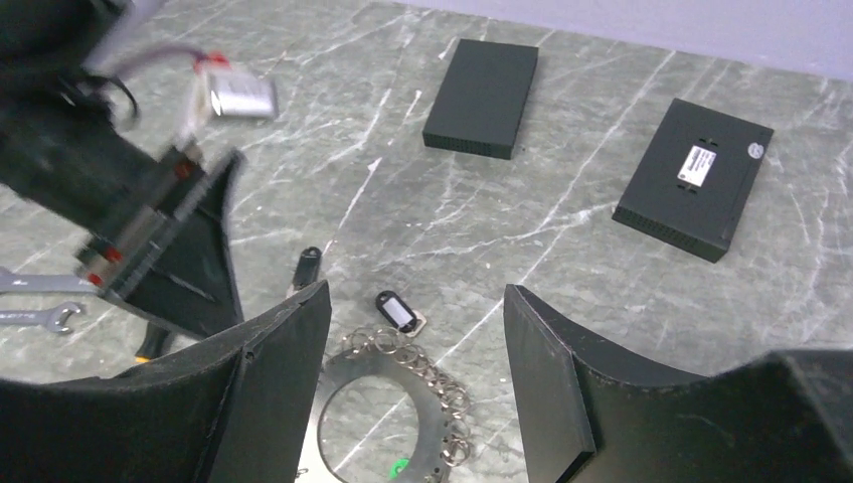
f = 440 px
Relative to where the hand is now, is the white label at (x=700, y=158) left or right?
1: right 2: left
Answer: 1
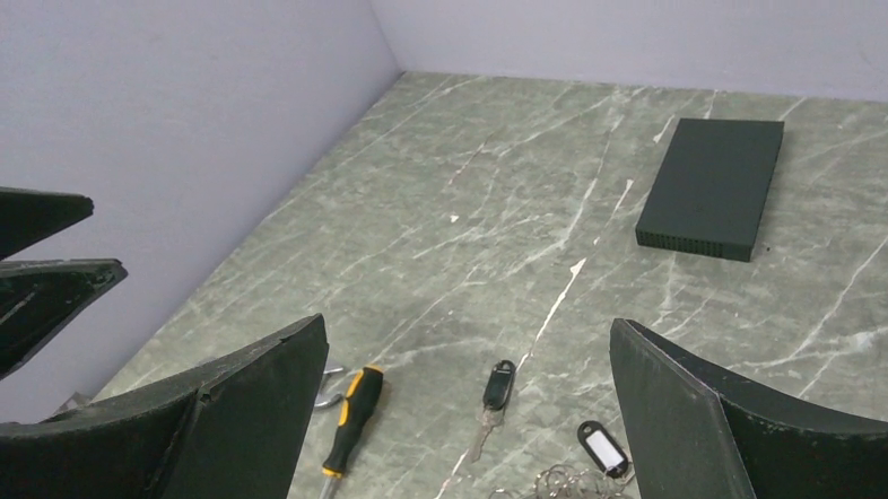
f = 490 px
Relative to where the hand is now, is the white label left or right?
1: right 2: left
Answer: 1
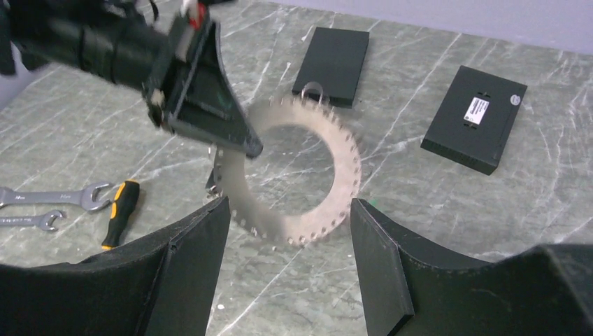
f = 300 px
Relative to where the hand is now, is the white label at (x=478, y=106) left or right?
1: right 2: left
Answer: 1
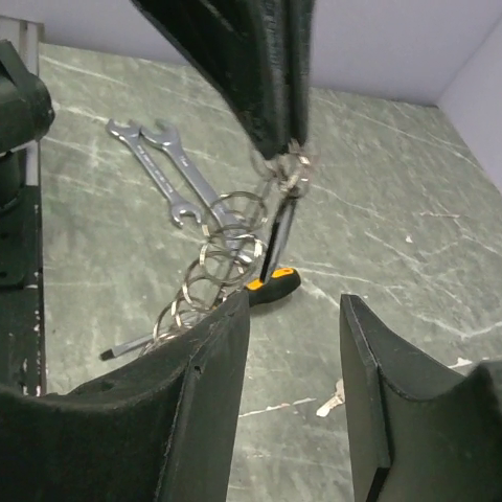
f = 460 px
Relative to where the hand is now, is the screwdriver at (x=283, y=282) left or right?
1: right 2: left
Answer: 2
